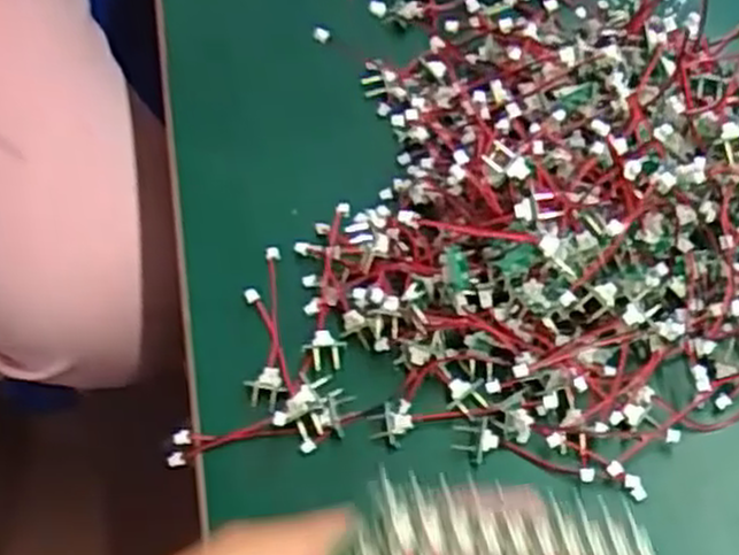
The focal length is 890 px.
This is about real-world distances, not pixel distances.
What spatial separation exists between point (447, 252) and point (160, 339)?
0.28m

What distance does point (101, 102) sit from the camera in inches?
24.26

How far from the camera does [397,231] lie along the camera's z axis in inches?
13.71

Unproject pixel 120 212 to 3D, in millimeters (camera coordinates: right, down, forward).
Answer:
(-151, -38, 590)

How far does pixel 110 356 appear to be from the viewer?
568 millimetres

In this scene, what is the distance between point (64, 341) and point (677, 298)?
384 millimetres

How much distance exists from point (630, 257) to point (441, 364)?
0.08 meters

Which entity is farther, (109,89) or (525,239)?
(109,89)

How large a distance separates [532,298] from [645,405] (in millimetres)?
56

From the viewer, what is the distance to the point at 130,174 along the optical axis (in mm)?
602

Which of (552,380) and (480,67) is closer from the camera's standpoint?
(552,380)

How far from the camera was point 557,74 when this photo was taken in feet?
1.11

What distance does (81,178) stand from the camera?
598mm

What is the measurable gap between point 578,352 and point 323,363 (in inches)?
3.73

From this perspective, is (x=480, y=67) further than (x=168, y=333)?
No

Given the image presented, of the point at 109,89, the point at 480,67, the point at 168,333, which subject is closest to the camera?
the point at 480,67

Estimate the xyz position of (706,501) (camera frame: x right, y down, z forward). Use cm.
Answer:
(11.7, 7.8, 29.1)

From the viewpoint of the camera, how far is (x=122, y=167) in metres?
0.60

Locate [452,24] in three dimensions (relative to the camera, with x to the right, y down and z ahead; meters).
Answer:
(0.036, -0.102, 0.379)

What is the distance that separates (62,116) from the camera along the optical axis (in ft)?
1.99

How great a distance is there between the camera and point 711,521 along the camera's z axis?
0.29 metres

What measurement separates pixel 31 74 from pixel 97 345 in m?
0.18

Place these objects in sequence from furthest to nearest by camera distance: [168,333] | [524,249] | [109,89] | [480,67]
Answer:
[109,89] > [168,333] > [480,67] > [524,249]
